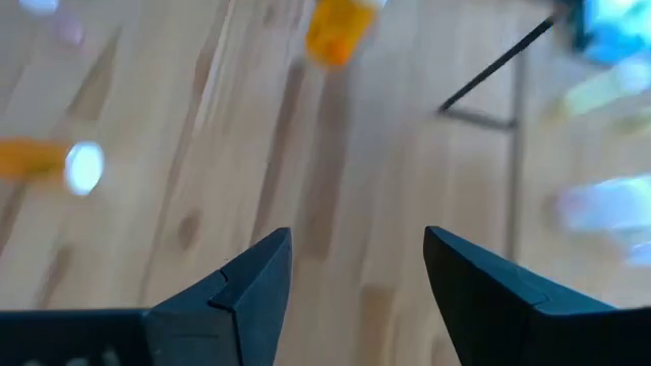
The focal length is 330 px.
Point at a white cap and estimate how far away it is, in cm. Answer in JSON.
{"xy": [84, 159], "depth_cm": 30.5}
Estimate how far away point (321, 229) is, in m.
0.374
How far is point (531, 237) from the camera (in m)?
0.432
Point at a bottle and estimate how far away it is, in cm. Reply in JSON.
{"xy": [344, 18], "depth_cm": 22.5}
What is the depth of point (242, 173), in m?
0.366
